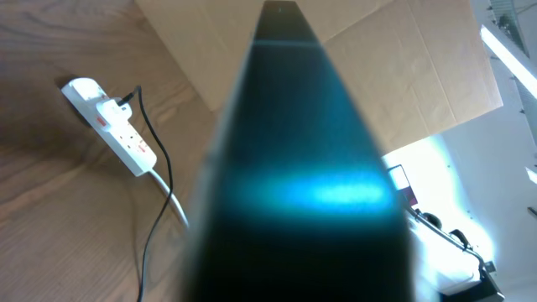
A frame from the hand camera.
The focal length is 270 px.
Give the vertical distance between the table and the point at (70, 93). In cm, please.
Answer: Its height is 1.5cm.
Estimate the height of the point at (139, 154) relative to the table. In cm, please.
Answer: Its height is 2.6cm.
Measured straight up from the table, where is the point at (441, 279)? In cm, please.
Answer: Its height is 42.5cm.
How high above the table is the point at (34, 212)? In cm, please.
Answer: Its height is 0.0cm.
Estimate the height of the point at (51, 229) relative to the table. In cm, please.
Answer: It's 0.0cm up.
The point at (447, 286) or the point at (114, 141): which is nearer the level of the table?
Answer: It's the point at (114, 141).
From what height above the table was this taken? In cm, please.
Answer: It's 42.4cm up.
